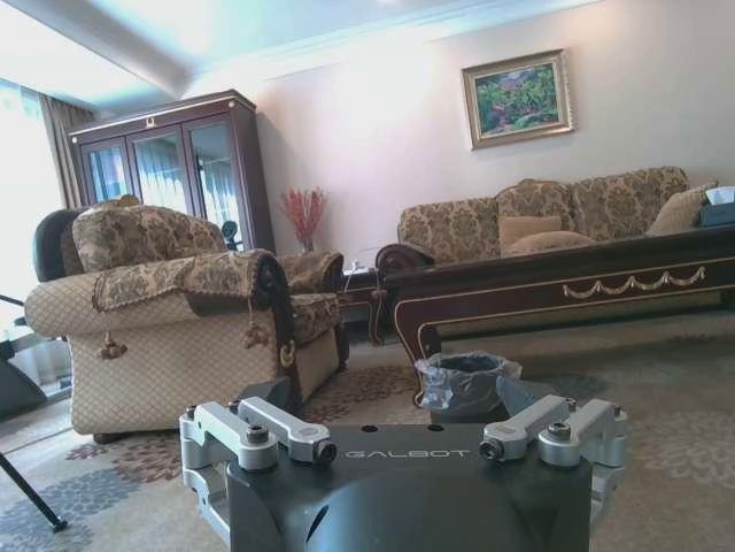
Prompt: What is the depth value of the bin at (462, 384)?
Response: Approximately 43.4 inches

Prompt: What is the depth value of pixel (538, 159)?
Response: Approximately 141.4 inches

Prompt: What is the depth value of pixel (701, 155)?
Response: Approximately 133.1 inches

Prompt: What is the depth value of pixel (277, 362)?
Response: Approximately 64.9 inches

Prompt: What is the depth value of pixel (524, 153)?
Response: Approximately 142.0 inches

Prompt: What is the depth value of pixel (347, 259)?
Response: Approximately 153.3 inches

